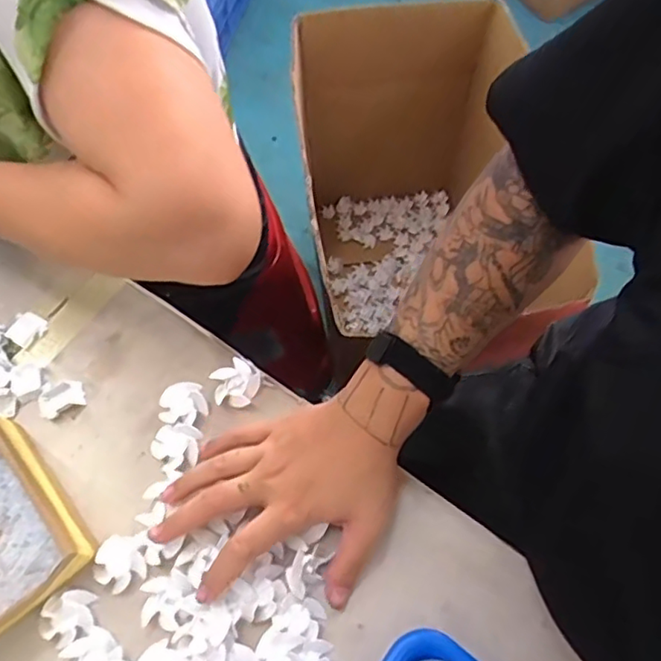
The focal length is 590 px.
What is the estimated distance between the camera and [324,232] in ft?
4.873

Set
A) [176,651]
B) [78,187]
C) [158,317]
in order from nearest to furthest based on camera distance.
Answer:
1. [78,187]
2. [176,651]
3. [158,317]

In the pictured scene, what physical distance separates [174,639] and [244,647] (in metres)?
0.048

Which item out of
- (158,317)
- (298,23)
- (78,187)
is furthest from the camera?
(298,23)

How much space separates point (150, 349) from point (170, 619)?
21.2 centimetres

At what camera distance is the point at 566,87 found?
0.313m

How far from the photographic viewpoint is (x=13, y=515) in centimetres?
46.0

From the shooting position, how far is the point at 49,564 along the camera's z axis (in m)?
0.445

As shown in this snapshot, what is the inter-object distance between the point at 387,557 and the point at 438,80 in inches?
39.11

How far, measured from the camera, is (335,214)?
1529 millimetres

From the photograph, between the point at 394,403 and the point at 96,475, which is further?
the point at 96,475

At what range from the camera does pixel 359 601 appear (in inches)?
17.60

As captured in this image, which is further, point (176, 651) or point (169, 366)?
point (169, 366)

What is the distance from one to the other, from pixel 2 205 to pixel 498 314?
342 millimetres

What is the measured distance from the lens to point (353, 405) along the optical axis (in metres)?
0.437

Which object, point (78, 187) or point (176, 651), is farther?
point (176, 651)

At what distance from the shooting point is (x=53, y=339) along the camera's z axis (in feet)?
1.753

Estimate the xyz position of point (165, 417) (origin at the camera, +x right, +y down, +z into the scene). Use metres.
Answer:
(-0.134, 0.071, 0.497)

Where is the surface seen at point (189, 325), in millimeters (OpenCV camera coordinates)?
(-123, -5, 534)

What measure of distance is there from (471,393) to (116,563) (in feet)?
1.126

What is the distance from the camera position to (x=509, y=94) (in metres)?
0.350

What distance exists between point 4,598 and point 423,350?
34.8 cm

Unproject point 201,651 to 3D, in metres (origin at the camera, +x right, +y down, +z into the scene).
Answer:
(-0.086, 0.217, 0.411)
